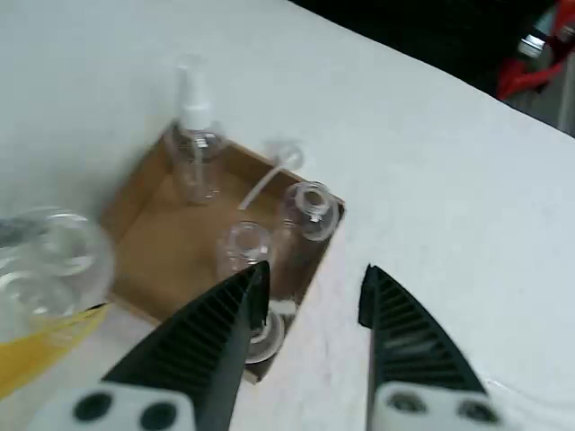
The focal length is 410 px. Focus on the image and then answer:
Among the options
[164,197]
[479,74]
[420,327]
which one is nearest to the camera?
[420,327]

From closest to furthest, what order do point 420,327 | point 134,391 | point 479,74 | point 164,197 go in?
point 134,391 < point 420,327 < point 164,197 < point 479,74

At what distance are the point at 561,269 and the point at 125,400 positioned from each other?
0.446 meters

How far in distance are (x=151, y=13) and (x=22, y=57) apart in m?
0.142

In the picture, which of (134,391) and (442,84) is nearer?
(134,391)

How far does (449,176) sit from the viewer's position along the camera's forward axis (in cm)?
41.6

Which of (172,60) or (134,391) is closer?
(134,391)

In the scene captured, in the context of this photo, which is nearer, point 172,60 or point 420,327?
point 420,327

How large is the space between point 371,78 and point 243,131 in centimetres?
15.7

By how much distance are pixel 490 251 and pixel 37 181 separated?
1.410 ft

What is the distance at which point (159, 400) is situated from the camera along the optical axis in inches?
2.91

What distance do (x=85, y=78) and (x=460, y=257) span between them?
0.414 m

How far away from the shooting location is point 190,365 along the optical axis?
3.42 inches

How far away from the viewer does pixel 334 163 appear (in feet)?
1.315

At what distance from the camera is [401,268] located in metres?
0.373

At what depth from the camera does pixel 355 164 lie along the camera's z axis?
404mm

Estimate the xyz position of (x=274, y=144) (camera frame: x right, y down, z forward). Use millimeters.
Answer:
(-8, -65, 399)

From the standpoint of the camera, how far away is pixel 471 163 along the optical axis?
0.425 metres

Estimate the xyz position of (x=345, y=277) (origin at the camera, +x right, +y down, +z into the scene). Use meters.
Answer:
(0.055, 0.060, 0.361)

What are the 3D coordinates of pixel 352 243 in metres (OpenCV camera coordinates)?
(0.064, 0.031, 0.374)

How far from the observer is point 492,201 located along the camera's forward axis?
41.3 centimetres

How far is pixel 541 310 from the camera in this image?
1.254 ft

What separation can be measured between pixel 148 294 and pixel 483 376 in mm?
293
